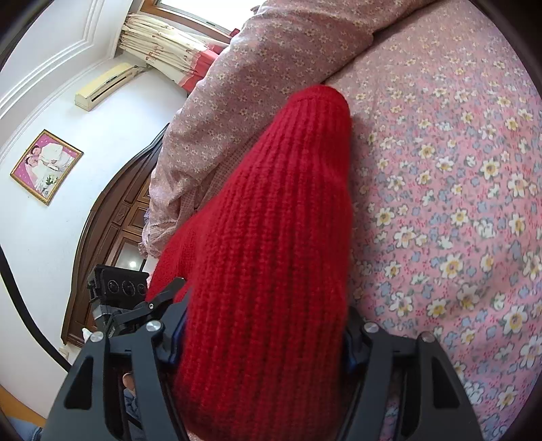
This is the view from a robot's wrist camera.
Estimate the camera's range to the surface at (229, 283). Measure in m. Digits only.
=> 0.07
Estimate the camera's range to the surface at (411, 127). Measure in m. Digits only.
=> 0.10
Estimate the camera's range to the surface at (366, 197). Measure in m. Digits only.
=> 0.12
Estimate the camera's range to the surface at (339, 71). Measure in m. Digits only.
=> 0.21
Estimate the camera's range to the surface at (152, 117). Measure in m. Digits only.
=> 1.69
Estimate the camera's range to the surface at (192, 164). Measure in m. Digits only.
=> 0.35
